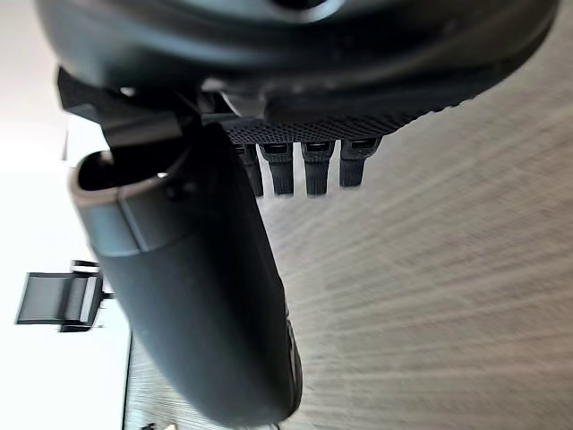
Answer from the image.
In terms of distance from the camera, does the spot at pixel (284, 417) exceed the spot at pixel (508, 69)? Write 1 for yes and 0 for no. 1
Which sits in front relative to the camera, the spot at pixel (146, 229) or the spot at pixel (243, 380)? spot at pixel (146, 229)
Find the distance between the spot at pixel (308, 132) and the spot at pixel (159, 210). [cm] 5.5
Using depth, how far is the spot at pixel (284, 417) from the spot at pixel (508, 69) in cm? 10.0
Give me the range from the camera to the spot at pixel (308, 132). [cm] 8.3
